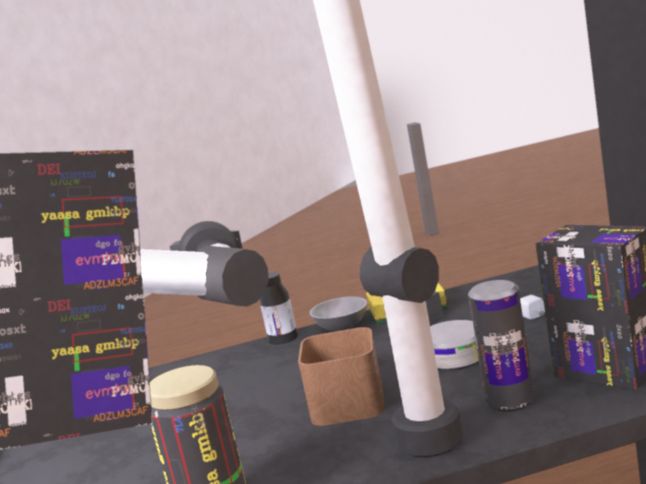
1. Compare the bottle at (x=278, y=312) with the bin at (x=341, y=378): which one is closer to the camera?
bin
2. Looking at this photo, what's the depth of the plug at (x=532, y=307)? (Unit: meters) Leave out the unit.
1.143
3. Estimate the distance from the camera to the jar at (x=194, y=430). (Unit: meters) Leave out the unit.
0.762
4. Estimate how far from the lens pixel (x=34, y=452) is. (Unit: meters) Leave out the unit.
1.050
